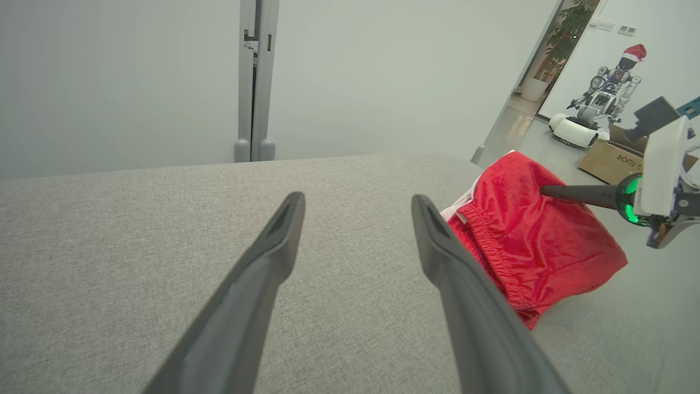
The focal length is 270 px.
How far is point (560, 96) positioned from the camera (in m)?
3.397

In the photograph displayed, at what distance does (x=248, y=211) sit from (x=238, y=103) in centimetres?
46.5

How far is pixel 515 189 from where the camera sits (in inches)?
12.64

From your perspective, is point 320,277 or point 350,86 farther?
point 350,86

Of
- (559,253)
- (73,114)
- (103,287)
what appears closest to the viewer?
(103,287)

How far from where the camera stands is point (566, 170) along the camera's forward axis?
2.106 meters

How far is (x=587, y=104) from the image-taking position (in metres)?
2.914

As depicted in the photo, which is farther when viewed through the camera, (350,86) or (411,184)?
(350,86)

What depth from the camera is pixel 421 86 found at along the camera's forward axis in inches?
34.99

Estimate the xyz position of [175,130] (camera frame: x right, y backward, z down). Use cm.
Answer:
(-41.3, -61.9, -13.7)

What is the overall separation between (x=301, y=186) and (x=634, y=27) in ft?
13.827

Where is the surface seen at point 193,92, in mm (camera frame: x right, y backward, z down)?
(-354, -592, -217)

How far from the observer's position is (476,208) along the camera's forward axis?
0.312 metres

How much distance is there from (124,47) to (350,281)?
0.612 meters

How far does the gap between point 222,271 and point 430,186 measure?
1.120 feet

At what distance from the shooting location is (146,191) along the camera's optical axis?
0.289 m

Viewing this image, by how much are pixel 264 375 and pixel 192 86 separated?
24.30 inches

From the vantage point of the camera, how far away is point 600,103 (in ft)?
9.241

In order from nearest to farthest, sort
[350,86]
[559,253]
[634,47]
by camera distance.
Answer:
[559,253] → [350,86] → [634,47]

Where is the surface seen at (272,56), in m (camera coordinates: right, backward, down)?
(-0.187, -0.638, -0.318)

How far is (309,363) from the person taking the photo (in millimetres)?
184

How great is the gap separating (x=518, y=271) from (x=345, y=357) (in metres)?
0.210

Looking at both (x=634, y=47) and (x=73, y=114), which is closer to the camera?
(x=73, y=114)
